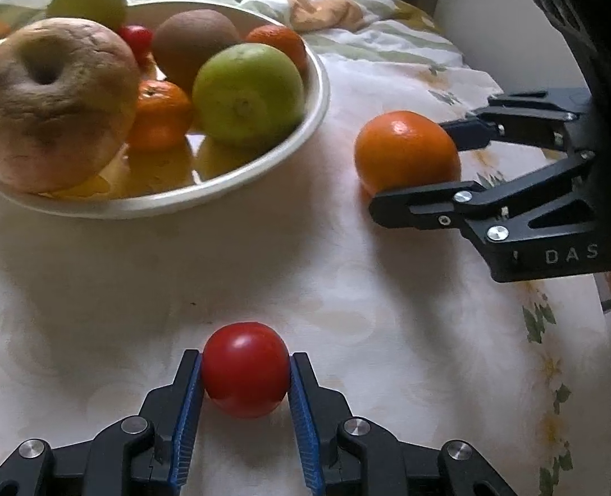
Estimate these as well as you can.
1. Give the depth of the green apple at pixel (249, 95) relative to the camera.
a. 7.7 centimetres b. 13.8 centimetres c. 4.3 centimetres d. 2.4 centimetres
b
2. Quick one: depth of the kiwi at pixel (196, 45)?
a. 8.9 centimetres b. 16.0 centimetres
b
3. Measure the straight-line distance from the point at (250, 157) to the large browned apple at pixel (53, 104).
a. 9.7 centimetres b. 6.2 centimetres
a
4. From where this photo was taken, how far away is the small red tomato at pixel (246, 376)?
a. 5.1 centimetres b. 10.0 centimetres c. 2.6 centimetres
b
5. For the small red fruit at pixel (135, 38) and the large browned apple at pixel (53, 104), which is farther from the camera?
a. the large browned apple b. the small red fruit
b
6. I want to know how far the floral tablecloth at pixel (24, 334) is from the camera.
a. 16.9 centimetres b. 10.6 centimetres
b
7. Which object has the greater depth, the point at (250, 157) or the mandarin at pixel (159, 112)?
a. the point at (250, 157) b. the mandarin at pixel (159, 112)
a
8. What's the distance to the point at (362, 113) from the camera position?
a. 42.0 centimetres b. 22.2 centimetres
b
